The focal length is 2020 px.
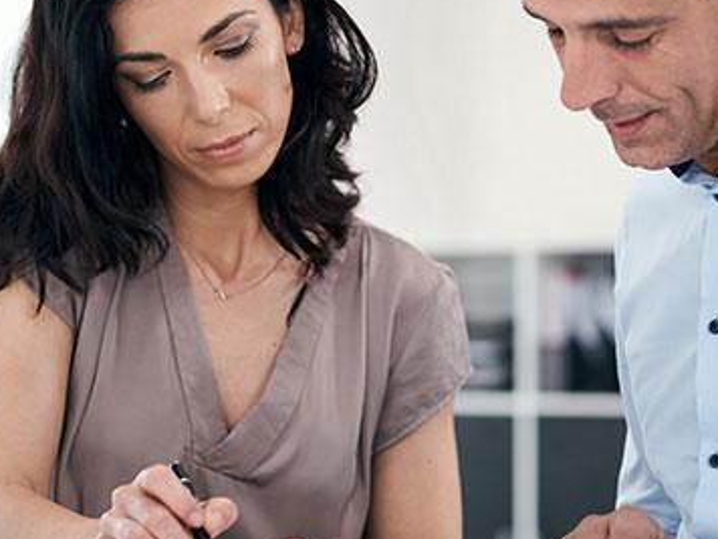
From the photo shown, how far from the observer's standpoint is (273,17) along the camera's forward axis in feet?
7.69

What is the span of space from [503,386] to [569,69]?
4095mm

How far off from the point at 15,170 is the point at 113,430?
336mm

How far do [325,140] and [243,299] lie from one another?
232mm

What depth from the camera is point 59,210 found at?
7.76ft

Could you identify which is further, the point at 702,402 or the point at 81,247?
the point at 81,247

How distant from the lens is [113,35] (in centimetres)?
231

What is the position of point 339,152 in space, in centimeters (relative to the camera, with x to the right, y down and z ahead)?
(-2, -15, 253)

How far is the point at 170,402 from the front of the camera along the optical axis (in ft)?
7.63

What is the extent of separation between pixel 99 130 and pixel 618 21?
0.78 meters

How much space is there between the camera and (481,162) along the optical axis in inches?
258

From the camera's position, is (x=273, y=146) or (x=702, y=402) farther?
(x=273, y=146)

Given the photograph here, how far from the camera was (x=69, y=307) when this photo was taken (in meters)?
2.34

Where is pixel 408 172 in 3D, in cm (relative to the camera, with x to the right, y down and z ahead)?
(16, -31, 645)

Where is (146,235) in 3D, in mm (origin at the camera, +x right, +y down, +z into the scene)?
(-250, -40, 2375)

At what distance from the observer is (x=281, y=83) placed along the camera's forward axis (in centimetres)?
233

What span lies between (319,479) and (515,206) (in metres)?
4.19

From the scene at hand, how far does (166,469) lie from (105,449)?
542 millimetres

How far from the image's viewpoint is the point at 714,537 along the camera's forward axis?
1958 millimetres

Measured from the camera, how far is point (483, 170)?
21.5ft
